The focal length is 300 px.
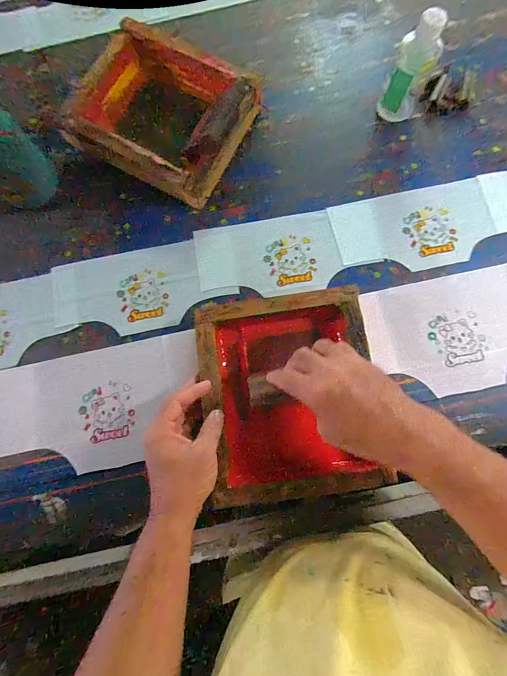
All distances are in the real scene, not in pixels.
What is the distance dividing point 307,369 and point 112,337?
1.014ft

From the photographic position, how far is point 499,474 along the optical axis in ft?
0.840

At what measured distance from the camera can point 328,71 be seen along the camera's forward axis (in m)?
0.563

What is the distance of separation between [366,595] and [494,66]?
33.62 inches

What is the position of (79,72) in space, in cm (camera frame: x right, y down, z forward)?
(-28.0, -42.9, 48.2)

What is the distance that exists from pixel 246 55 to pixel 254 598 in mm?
862

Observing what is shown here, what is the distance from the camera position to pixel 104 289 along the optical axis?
0.475m

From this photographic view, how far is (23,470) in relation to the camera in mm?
426

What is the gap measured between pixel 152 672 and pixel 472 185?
749 millimetres

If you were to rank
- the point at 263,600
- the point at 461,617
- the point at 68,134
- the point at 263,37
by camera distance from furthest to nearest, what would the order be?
the point at 263,37
the point at 68,134
the point at 263,600
the point at 461,617

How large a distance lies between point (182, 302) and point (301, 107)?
1.397 ft

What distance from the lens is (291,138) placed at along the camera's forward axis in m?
0.538

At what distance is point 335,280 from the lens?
18.41 inches

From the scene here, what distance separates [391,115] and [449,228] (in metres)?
0.222

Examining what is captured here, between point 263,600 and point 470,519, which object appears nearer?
point 470,519

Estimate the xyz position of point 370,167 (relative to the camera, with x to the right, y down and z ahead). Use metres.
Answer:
(0.201, -0.292, 0.512)

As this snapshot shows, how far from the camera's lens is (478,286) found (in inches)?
17.83

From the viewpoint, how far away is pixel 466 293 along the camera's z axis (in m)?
0.450

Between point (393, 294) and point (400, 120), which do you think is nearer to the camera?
point (393, 294)

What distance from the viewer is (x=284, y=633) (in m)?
0.266

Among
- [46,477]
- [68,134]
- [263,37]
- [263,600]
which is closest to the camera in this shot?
[263,600]

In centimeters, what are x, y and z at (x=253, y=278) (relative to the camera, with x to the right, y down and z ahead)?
(0.0, -9.3, 47.1)
